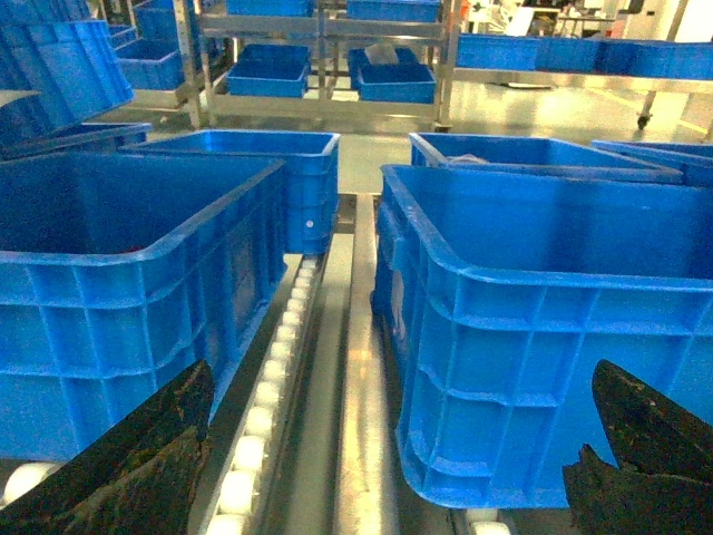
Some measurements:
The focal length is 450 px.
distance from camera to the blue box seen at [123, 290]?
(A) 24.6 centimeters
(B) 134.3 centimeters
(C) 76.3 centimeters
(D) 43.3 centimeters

(A)

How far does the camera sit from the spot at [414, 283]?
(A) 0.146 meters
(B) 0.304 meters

(B)

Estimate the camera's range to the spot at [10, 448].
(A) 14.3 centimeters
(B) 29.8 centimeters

(B)

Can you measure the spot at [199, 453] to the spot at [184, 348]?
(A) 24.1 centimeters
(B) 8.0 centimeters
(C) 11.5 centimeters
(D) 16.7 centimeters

(A)

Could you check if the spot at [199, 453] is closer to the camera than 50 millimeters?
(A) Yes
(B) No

(B)

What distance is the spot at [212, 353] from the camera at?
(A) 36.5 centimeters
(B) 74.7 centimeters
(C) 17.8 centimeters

(A)

